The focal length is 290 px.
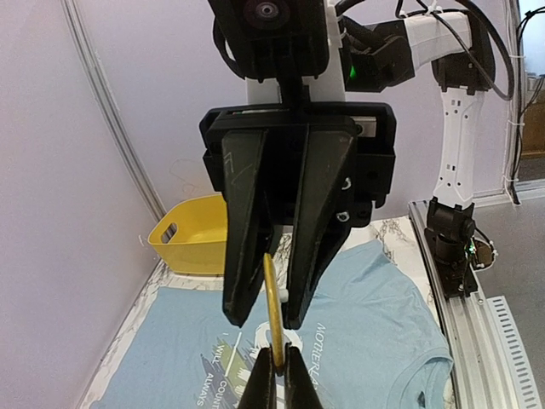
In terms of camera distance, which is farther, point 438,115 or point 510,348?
point 438,115

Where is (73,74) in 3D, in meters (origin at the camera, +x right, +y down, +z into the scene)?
(-0.540, -0.359, 0.569)

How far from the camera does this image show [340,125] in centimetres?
12.0

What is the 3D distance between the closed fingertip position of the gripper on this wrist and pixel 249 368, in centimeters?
42.0

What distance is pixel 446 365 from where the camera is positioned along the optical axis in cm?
33.5

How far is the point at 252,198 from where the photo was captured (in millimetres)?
110

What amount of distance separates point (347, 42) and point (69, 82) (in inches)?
28.41

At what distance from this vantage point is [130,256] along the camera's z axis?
0.72m

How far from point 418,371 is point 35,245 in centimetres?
74.2

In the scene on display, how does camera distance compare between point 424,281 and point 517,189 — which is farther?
point 517,189

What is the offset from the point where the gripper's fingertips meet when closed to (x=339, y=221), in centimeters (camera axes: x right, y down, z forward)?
(3.0, -4.7, 4.8)

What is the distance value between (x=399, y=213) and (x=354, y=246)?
0.20 m

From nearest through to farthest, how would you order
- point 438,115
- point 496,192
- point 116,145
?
point 438,115 → point 496,192 → point 116,145

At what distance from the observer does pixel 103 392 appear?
0.45 metres

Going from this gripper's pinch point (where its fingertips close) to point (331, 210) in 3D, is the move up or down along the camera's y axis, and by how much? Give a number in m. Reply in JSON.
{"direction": "up", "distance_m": 0.053}

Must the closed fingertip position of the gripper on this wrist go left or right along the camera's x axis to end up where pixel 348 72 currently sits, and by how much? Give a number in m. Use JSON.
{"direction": "right", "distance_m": 0.054}

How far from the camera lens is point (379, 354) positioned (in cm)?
39.9

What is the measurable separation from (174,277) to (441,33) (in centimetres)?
76.6

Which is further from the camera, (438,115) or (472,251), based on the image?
(438,115)

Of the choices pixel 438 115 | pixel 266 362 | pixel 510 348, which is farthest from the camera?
pixel 438 115

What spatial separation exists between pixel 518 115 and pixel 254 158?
2.329ft

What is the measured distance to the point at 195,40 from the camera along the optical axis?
1.847 feet

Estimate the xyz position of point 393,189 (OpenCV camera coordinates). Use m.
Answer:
(0.298, -0.053, 0.697)

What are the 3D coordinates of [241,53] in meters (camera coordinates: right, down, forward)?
(-0.013, -0.056, 0.091)

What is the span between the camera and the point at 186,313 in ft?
1.97

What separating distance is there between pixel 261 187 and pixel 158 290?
686 millimetres

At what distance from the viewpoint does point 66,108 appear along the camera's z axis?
0.55 m
